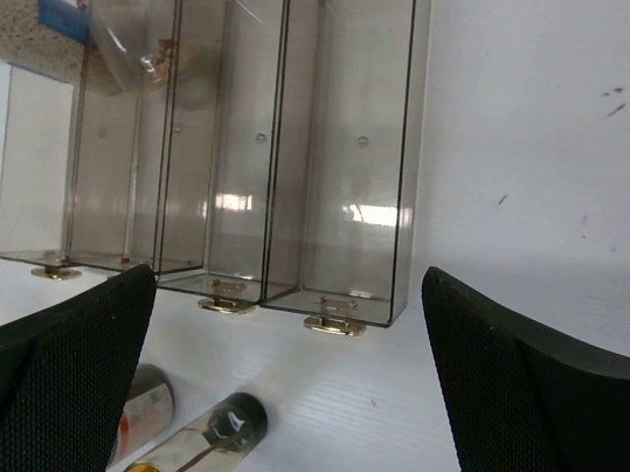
Query: Who's closer to the camera, point (x=222, y=265) or point (x=33, y=136)? Answer in JSON.
Result: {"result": "point (x=222, y=265)"}
Query: farther from camera: point (x=587, y=411) or point (x=306, y=416)? Answer in JSON.
Result: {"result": "point (x=306, y=416)"}
Query: Could you tell me how far apart point (x=306, y=416) and point (x=174, y=145) really are in millimetres? Answer in JSON.
Result: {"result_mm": 227}
Query: Is the separation between point (x=192, y=427) and the camera under 200 mm? Answer in JSON.
Result: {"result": false}
Query: From the camera, how far is point (x=174, y=145) in millimetres? Answer in JSON.
Result: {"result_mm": 351}
